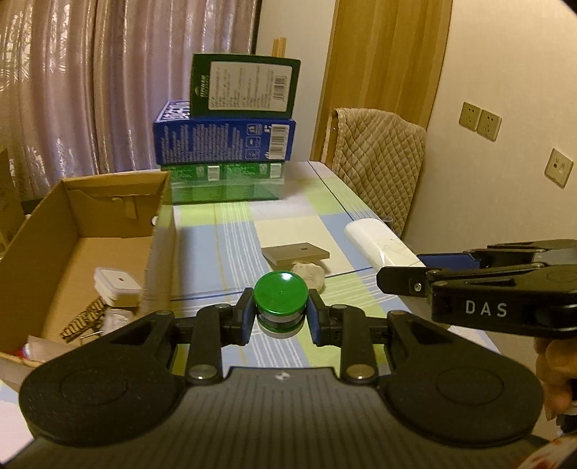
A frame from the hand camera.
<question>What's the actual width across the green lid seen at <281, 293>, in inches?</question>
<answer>1.1 inches.</answer>
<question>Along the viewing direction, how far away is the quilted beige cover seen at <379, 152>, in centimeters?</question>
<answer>81.6 centimeters.</answer>
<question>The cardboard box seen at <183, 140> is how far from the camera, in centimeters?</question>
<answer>46.7 centimeters.</answer>
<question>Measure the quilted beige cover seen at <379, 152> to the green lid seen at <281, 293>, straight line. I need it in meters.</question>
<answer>0.801 meters.</answer>
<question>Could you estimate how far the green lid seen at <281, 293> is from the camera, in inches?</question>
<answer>5.4 inches.</answer>
